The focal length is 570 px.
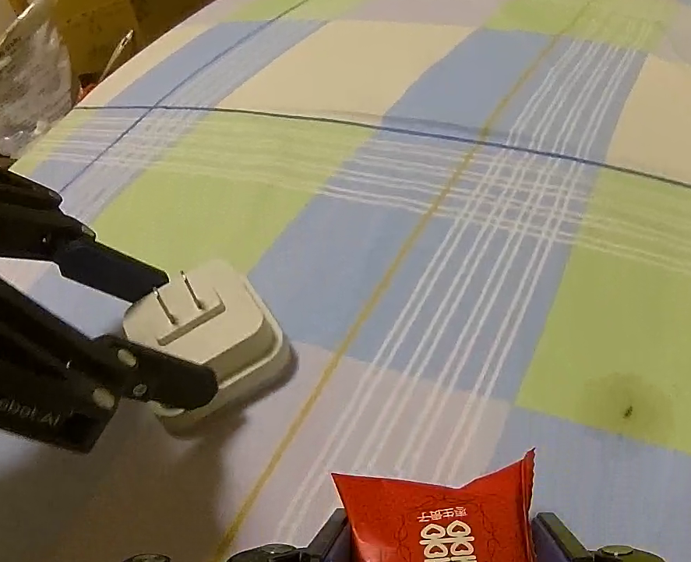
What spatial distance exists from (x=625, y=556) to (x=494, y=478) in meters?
0.05

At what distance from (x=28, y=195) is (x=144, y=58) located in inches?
16.27

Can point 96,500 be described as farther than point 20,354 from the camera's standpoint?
Yes

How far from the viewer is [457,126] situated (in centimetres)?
35.4

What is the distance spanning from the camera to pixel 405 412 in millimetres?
216

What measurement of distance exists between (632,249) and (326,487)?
0.18 metres

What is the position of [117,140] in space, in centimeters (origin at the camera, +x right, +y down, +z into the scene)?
(-18.9, -12.0, 44.8)

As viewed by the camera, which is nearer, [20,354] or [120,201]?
[20,354]

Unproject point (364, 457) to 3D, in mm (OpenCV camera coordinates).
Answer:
(6, 64, 206)

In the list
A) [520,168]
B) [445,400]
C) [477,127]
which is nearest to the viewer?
[445,400]

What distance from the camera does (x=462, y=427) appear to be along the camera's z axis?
20.6 centimetres

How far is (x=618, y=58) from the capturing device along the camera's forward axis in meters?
0.40

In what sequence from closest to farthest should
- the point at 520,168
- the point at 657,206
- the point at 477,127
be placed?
the point at 657,206 → the point at 520,168 → the point at 477,127

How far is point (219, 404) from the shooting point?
0.23 m

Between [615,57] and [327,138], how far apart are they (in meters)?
0.23

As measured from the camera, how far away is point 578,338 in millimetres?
225

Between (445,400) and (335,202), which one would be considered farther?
(335,202)

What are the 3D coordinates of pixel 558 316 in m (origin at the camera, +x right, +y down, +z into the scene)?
(0.089, 0.013, 0.235)

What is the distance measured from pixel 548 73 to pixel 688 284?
0.708 ft

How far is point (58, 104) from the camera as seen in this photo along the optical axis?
3.634 ft

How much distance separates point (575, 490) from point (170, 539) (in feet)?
0.49

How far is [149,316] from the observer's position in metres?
0.23

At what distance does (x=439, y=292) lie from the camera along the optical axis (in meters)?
0.26
